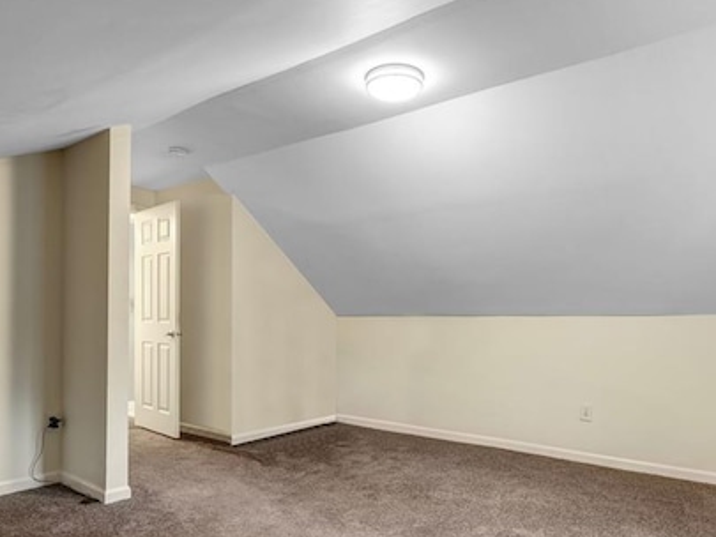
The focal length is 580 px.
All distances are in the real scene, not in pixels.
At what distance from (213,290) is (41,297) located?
4.80 feet

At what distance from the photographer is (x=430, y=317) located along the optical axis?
4952 mm

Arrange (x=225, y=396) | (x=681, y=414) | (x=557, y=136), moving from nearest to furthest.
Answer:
(x=557, y=136) < (x=681, y=414) < (x=225, y=396)

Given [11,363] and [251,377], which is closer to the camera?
[11,363]

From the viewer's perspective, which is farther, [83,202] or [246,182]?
[246,182]

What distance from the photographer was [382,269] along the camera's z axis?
4.62 meters

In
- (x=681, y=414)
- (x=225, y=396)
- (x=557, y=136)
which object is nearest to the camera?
(x=557, y=136)

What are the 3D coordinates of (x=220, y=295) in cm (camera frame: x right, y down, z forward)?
(-113, 23, 469)

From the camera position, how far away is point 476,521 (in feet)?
9.41

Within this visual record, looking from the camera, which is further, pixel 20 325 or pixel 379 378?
pixel 379 378

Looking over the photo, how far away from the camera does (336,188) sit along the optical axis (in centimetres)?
397

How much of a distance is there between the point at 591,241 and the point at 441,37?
1.80 m

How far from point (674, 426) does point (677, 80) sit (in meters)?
2.33

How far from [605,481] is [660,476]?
17.3 inches

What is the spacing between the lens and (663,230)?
3.27m

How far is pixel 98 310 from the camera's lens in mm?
3210

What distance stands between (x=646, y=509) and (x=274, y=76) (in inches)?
116

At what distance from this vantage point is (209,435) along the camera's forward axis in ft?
15.3

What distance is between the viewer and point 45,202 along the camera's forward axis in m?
3.53

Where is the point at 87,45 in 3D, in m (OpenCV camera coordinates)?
(-0.82, -0.67, 1.79)

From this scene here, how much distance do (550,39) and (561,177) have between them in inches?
40.7

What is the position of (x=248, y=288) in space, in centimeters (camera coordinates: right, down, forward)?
(-90, 18, 473)

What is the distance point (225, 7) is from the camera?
1.73 metres
